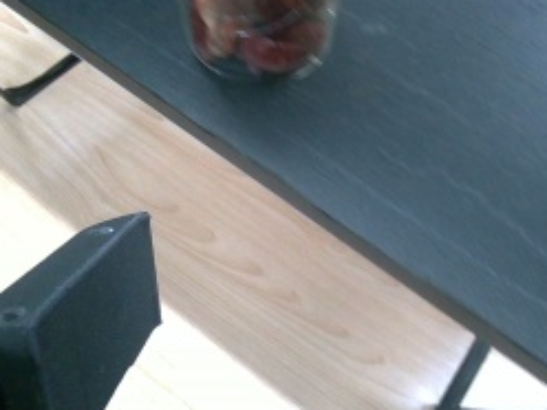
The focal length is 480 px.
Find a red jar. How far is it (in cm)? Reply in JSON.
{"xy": [263, 5], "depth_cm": 16.5}
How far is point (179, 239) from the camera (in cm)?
39.6
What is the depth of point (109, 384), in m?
0.08
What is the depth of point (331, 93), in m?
0.20
